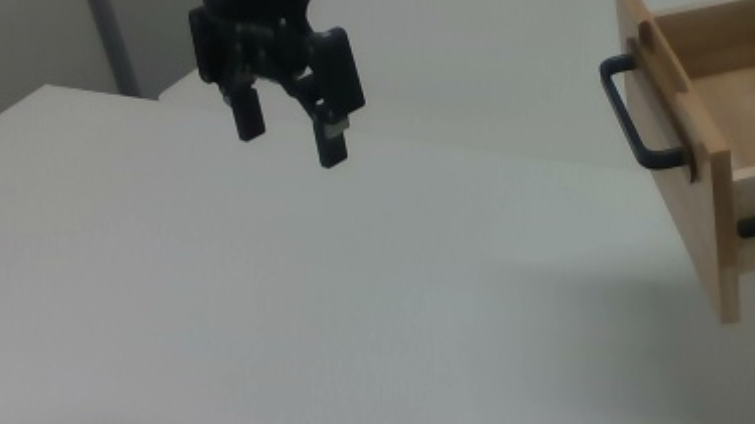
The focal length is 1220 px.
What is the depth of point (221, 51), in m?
0.919
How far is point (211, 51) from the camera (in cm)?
91.1
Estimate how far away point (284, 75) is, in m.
0.852
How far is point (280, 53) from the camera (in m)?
0.853
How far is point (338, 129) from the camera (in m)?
0.874
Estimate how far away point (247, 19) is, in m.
0.827
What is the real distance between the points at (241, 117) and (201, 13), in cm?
8.4
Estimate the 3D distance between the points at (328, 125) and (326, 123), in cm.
0.2
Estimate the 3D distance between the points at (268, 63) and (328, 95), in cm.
5.3
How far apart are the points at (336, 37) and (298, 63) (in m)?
0.045
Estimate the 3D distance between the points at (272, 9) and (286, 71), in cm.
4.7
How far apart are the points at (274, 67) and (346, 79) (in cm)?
5.3
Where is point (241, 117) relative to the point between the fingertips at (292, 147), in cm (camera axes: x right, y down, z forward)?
-4.0, -2.4, 1.1
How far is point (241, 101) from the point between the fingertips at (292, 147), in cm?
5.4
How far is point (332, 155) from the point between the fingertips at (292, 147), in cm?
5.5
